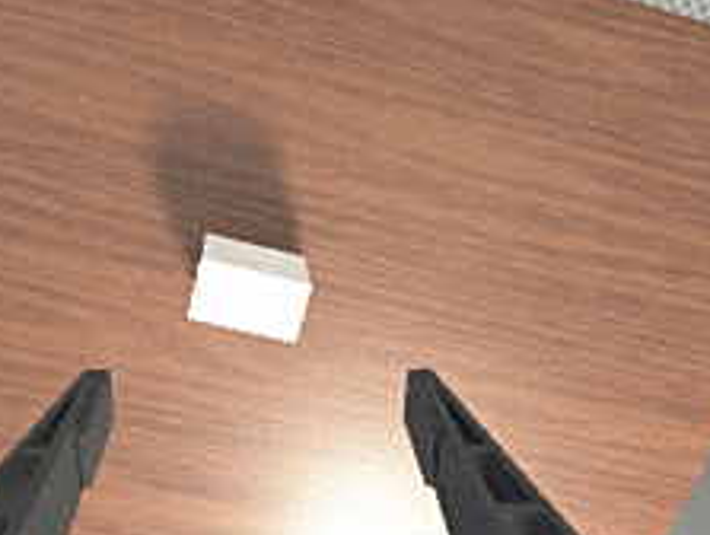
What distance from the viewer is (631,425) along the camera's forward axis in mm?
483

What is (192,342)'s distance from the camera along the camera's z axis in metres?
0.42

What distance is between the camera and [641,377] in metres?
0.47

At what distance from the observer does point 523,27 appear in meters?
0.39

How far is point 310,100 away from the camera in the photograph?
389 mm

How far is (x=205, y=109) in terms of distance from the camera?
0.38m

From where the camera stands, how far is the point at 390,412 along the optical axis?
456 millimetres

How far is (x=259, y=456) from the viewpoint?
45.4cm

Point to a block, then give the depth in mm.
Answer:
(249, 288), 365 mm
